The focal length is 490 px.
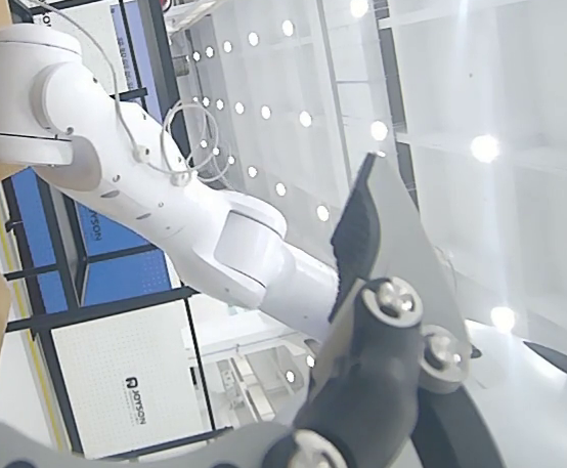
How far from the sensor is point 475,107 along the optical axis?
4852mm

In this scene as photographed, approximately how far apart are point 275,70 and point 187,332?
407.5 centimetres

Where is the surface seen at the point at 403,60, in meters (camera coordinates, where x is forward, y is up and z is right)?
(5.240, 1.730, 1.211)

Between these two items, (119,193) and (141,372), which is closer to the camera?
(119,193)

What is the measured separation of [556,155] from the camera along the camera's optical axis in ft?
14.868

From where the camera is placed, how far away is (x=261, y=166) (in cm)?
695.7

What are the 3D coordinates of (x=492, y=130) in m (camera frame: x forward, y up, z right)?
(4.824, 0.916, 1.781)

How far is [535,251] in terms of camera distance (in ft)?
16.034

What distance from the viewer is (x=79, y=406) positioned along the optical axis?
10.784ft

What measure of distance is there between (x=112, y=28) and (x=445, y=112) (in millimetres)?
3483

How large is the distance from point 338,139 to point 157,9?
512.5cm

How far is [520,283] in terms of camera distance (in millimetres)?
5073

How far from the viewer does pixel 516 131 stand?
469.8cm

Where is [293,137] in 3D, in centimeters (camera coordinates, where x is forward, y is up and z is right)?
(651.1, 121.7, 14.8)

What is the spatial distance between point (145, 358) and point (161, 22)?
2694 millimetres

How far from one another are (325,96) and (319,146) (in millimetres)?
674

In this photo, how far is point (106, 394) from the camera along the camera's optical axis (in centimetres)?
329.6

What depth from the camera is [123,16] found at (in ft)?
8.434

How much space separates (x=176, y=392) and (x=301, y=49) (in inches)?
166.21
